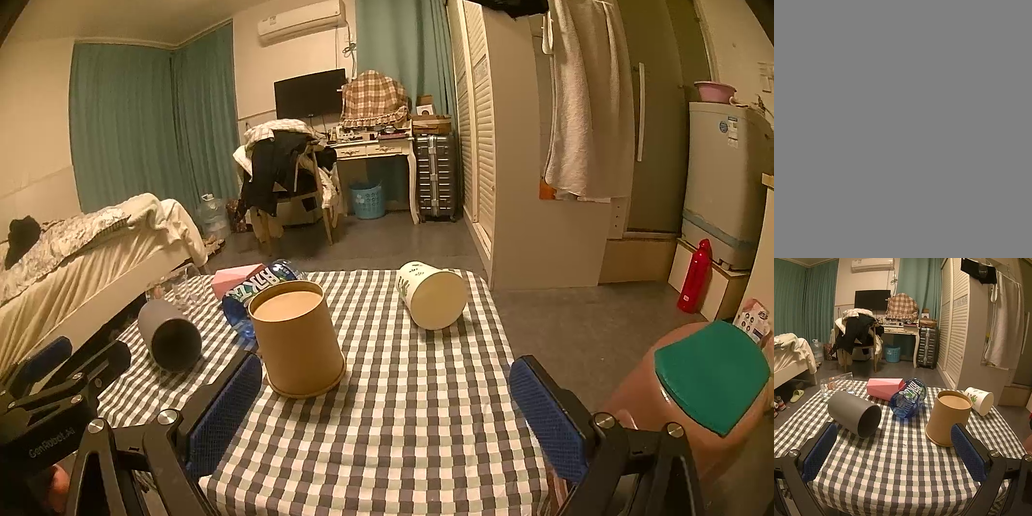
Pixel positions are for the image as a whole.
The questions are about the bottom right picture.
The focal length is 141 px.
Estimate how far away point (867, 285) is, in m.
2.317
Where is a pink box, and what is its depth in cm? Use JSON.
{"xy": [884, 387], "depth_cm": 37.2}
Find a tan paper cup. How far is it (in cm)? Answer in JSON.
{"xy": [949, 417], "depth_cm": 22.5}
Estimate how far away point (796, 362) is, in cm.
117.5
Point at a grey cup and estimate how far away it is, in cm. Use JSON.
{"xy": [855, 413], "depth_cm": 23.2}
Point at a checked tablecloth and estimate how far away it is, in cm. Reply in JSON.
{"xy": [899, 467], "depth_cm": 19.9}
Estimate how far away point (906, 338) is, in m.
2.549
